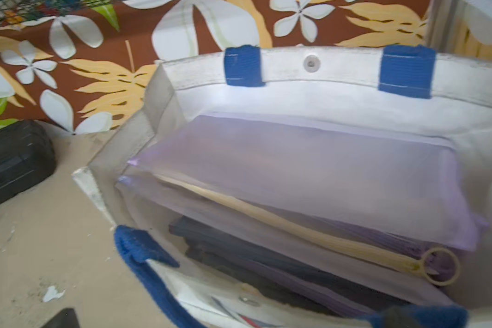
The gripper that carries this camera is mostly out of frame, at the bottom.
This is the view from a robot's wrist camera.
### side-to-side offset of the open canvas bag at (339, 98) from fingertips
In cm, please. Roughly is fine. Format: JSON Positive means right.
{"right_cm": 10}

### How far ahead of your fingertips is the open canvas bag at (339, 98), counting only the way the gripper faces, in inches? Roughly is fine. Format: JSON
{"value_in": 9}

